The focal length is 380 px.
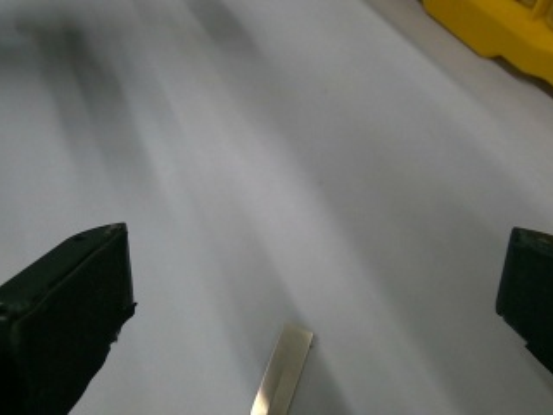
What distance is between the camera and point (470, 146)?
6.94 inches

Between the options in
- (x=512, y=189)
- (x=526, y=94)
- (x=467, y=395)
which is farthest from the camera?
(x=526, y=94)

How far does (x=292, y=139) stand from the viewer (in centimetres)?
19.0

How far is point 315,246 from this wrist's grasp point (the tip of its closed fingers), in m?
0.05

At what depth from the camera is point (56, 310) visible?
0.06 m

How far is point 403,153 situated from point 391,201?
0.091 ft

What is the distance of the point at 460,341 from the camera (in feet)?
0.45

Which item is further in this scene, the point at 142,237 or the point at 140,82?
the point at 140,82

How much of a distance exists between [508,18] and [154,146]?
0.19 meters

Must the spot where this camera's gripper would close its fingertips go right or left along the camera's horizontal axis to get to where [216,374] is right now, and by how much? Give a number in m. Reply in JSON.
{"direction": "left", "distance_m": 0.031}

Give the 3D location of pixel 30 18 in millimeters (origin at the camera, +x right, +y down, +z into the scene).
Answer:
(-179, -138, 271)

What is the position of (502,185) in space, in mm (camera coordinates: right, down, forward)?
(99, -10, 165)

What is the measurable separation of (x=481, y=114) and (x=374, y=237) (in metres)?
0.09

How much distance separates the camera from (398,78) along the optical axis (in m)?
0.20

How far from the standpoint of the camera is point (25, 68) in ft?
0.80

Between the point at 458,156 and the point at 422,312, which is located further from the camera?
the point at 458,156

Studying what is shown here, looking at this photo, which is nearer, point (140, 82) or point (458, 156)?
point (458, 156)

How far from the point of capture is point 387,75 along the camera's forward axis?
0.20 m

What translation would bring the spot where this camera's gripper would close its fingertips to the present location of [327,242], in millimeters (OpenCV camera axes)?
(13, 7, 49)

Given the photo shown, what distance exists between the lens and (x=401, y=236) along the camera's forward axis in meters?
0.16

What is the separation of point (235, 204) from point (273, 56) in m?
0.10

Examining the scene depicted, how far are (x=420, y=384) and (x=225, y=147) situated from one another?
0.14m

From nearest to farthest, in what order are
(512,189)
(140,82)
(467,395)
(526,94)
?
(467,395) → (512,189) → (526,94) → (140,82)

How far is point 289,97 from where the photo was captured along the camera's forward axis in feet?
0.67

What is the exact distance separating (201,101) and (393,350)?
0.521 ft

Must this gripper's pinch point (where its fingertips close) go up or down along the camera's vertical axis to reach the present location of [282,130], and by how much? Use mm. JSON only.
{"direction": "up", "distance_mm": 48}

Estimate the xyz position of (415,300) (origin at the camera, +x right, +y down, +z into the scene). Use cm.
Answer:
(5.4, 3.6, 14.5)
